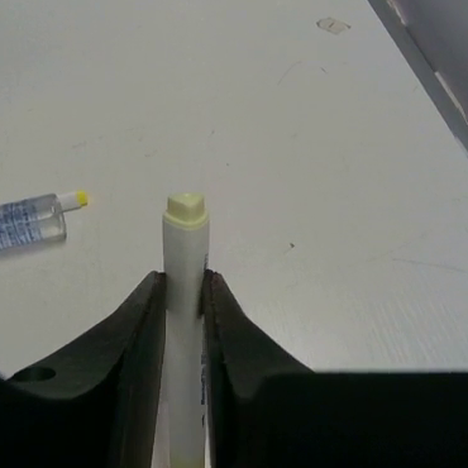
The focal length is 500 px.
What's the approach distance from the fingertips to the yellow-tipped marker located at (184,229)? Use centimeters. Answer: 0.8cm.
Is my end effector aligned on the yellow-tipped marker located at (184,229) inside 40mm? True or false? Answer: True.
